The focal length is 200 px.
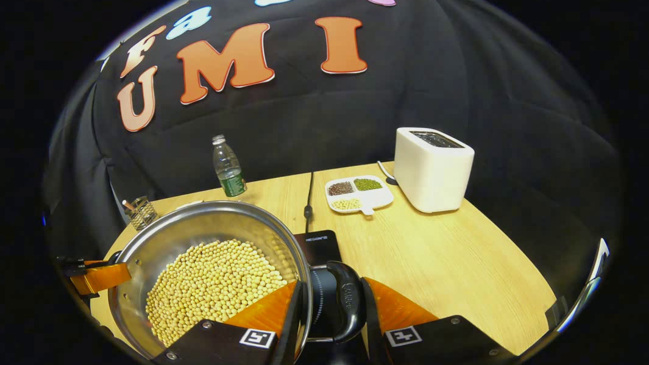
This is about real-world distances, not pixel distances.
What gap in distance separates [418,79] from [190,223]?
84.7 centimetres

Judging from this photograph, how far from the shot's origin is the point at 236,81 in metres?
0.533

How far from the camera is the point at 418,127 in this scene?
68.8 cm

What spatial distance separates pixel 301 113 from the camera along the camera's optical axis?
62.9 centimetres

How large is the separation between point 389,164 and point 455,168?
12.90 inches

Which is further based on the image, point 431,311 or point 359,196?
point 359,196

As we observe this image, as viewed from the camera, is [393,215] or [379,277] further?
[393,215]

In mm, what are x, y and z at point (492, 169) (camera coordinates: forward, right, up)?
(595, 713, 84)

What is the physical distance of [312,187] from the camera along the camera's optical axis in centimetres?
56.2

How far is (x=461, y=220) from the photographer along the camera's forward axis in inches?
13.21

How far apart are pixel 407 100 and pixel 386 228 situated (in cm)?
56.7

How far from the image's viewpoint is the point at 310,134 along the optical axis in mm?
670

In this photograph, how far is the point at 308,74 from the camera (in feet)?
1.846

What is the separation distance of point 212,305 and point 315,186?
0.454 m

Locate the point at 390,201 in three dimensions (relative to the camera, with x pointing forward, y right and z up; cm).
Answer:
(42.2, 14.9, -4.9)

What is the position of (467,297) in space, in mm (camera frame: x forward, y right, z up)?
(177, 210, -185)

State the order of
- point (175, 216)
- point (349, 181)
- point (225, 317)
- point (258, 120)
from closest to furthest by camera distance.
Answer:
point (225, 317) → point (175, 216) → point (349, 181) → point (258, 120)

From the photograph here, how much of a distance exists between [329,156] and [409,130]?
345mm

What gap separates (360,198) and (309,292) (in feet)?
1.158

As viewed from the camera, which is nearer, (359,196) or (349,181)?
(359,196)

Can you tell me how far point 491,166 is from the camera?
0.600m

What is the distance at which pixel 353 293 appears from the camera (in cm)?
11.1

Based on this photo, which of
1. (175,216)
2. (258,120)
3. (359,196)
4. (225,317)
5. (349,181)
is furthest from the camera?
(258,120)
